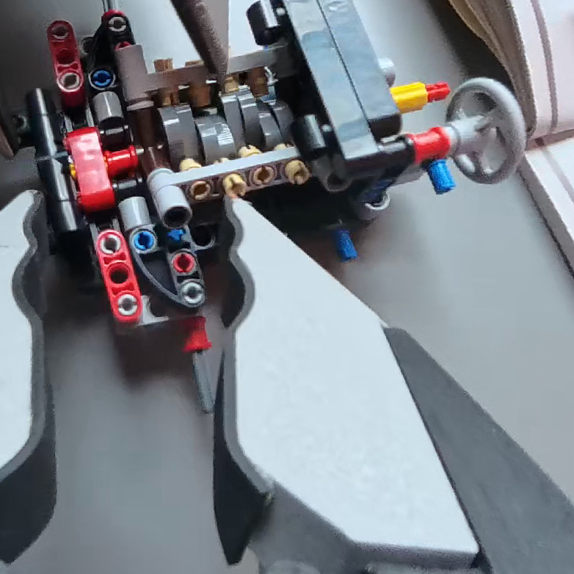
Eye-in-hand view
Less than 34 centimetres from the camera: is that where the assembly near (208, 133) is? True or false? True
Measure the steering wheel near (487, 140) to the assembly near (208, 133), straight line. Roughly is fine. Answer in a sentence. The distance is about 6 centimetres.
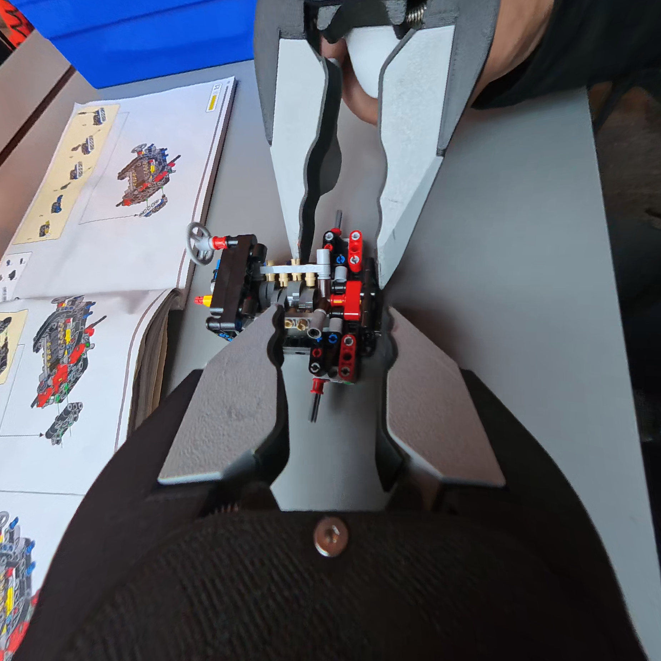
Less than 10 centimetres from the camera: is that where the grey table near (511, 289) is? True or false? False
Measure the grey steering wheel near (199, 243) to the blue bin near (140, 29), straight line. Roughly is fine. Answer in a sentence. The distance is about 32 centimetres.
